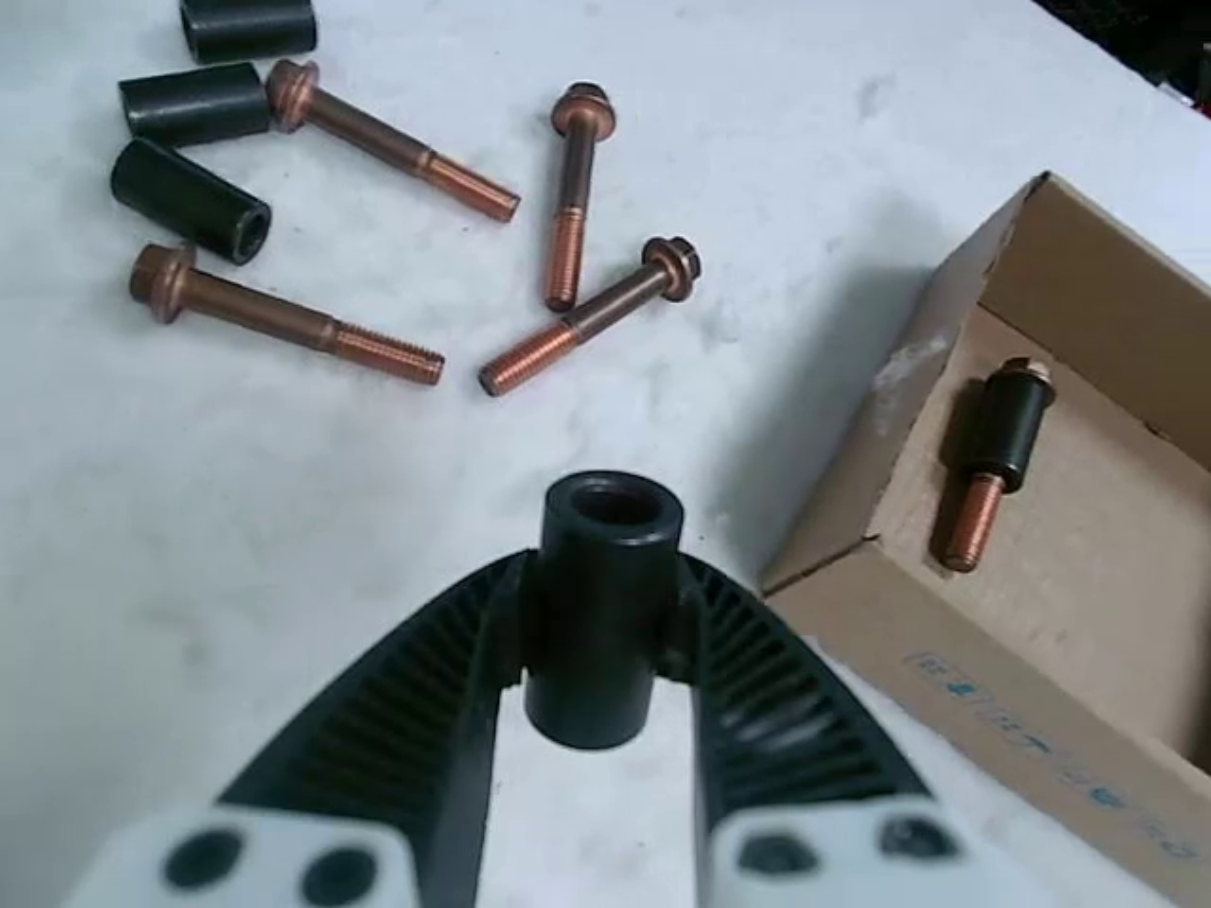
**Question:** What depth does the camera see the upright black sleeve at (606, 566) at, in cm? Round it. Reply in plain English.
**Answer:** 11 centimeters, roughly.

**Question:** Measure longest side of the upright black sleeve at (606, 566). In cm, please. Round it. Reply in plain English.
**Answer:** Around 4 centimeters, longest side.

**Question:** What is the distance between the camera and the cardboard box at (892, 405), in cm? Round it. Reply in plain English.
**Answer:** Its depth is about 22 centimeters.

